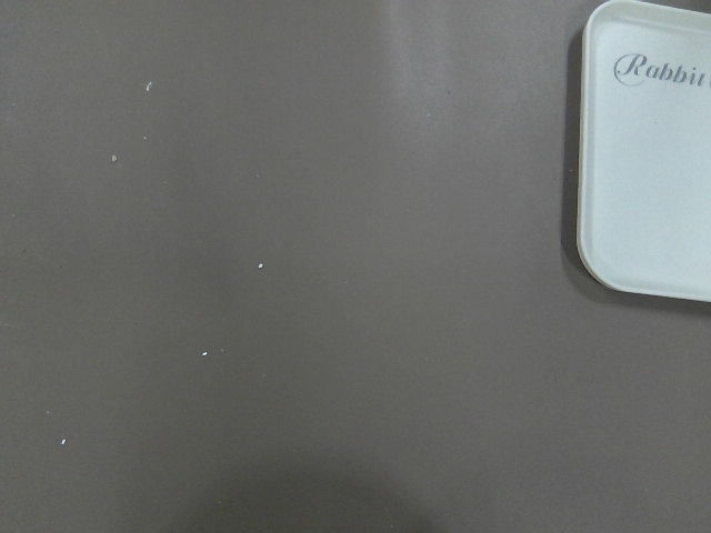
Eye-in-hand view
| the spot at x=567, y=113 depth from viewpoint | 37 centimetres |
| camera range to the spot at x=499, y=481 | 32 centimetres |
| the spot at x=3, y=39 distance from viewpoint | 33 centimetres |
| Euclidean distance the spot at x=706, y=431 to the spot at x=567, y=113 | 24 centimetres |
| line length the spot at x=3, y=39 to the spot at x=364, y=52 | 24 centimetres |
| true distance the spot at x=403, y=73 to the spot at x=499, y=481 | 28 centimetres |
